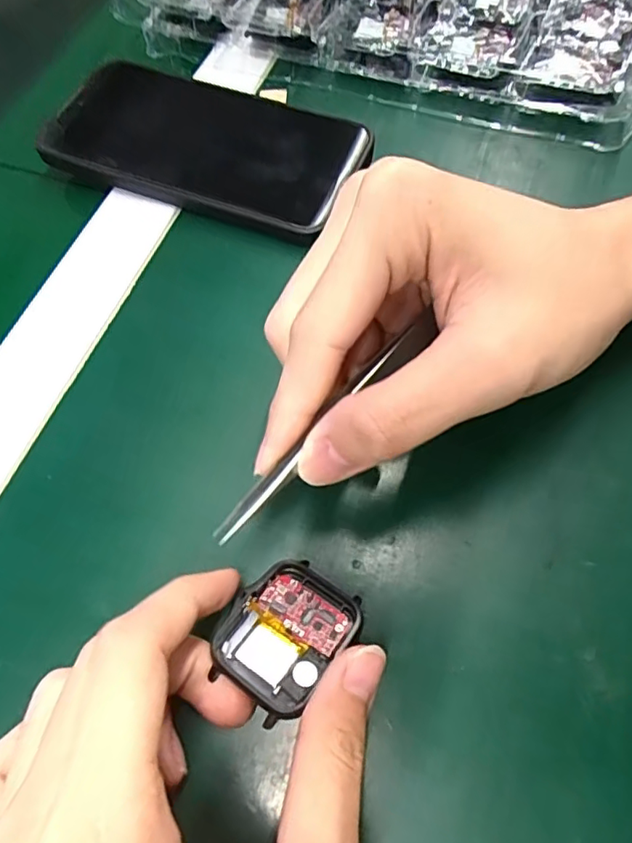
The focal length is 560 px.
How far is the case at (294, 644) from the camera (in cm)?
18.6
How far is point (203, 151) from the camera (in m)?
0.277
